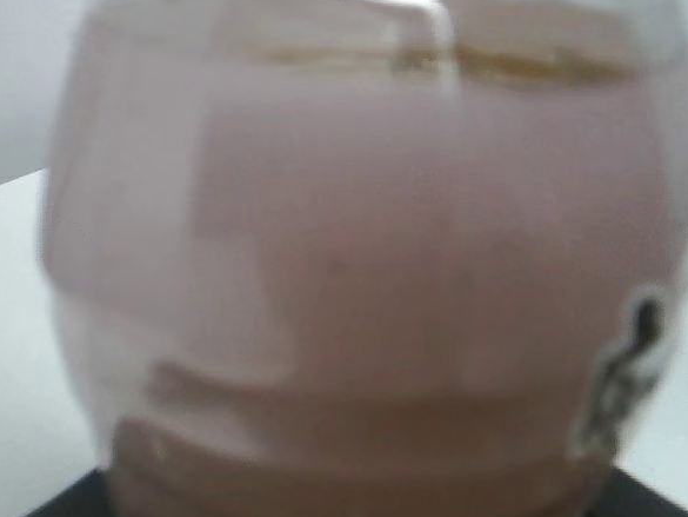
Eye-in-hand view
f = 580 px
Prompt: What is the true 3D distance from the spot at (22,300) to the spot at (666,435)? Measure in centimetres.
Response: around 27.8 cm

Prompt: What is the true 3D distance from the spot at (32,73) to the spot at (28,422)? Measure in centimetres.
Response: around 29.7 cm

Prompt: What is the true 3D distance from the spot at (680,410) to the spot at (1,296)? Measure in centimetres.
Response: around 29.7 cm

